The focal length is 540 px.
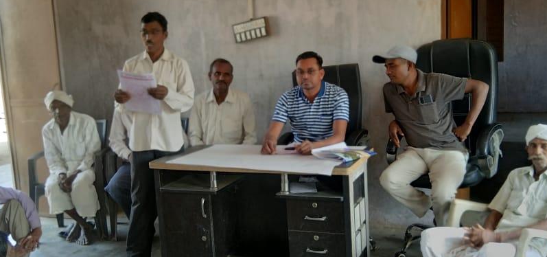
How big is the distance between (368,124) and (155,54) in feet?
5.48

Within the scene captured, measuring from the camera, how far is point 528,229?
2339mm

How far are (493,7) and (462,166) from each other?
7.65 meters

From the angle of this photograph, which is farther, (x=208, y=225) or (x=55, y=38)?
(x=55, y=38)

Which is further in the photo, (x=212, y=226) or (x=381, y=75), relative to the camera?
(x=381, y=75)

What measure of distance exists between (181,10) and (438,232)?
2.82m

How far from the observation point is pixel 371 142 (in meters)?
4.04

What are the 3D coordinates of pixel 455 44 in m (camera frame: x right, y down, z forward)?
(1.15, -0.53, 3.41)

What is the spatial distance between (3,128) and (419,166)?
7.71 m

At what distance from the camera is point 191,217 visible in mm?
3039

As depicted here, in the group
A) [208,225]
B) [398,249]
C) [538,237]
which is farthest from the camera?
[398,249]

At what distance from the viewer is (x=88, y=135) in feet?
14.0

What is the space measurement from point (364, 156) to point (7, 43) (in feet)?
11.6

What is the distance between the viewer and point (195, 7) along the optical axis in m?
4.38

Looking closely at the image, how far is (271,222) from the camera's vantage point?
10.7 ft

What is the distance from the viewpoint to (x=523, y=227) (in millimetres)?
2524

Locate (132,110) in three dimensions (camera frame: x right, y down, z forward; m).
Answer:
(-0.84, -0.10, 3.17)

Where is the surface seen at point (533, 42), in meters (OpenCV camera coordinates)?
(4.62, -1.53, 9.65)

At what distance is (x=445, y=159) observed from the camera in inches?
125

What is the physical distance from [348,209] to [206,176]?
3.13 ft

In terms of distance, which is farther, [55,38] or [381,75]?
[55,38]

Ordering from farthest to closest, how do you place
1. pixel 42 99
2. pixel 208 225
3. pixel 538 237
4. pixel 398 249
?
1. pixel 42 99
2. pixel 398 249
3. pixel 208 225
4. pixel 538 237

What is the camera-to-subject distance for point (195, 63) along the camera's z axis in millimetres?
4457
